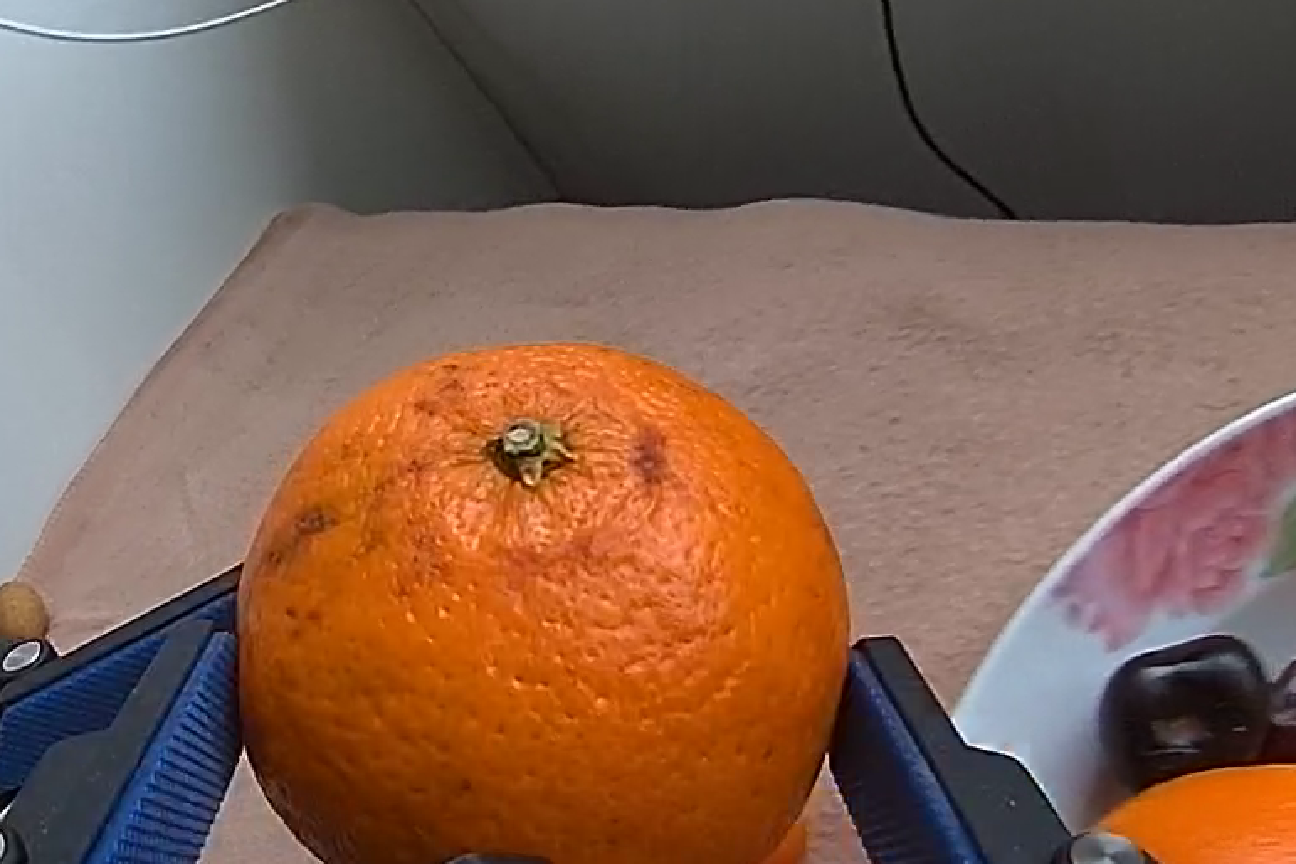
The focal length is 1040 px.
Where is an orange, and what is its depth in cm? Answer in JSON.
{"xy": [542, 604], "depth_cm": 9.5}
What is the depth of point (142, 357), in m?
0.46
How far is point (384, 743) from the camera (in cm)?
9.3
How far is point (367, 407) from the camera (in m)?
0.12
